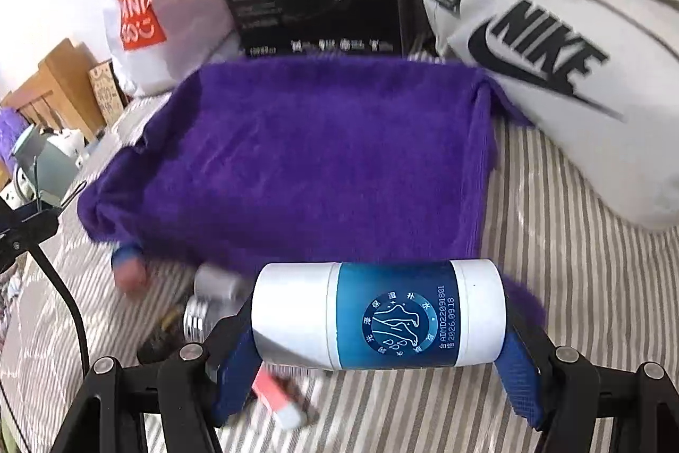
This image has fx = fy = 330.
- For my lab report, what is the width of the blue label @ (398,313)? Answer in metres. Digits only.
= 0.034
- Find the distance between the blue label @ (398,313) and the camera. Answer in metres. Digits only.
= 0.084
